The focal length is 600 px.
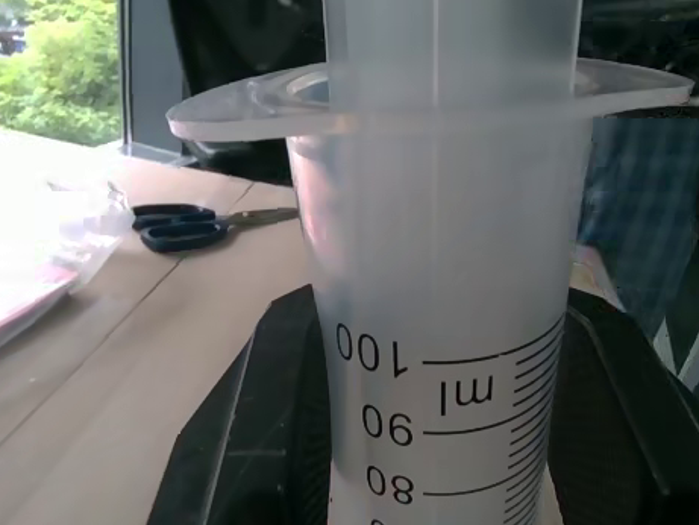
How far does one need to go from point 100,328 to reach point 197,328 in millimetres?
61

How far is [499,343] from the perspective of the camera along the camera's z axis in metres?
0.069

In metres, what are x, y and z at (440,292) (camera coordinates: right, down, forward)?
(0.010, 0.003, 0.066)

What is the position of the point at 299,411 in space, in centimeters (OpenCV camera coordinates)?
(-0.5, 1.6, 6.5)

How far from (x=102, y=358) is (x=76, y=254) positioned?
0.106 metres

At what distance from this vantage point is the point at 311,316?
0.081m

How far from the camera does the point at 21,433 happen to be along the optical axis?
30.5cm

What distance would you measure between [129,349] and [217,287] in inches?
3.81

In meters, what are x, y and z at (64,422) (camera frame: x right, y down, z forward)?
(-0.149, 0.084, 0.315)

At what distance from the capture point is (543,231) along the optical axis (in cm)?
6.6

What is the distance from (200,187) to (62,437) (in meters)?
0.365

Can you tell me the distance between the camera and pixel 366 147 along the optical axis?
6.3 cm

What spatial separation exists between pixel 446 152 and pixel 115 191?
0.449 meters

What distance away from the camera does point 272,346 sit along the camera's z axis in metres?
0.075

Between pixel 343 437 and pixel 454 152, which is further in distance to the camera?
pixel 343 437

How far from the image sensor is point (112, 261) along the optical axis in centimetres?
46.3

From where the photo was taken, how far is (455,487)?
7.7 centimetres

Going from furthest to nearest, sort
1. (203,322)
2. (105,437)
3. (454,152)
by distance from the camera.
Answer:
(203,322)
(105,437)
(454,152)

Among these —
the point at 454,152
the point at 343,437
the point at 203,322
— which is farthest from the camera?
the point at 203,322

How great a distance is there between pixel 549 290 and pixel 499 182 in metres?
0.016

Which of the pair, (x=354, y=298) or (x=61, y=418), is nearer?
(x=354, y=298)

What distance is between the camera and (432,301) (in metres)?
0.067

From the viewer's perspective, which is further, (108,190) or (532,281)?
(108,190)
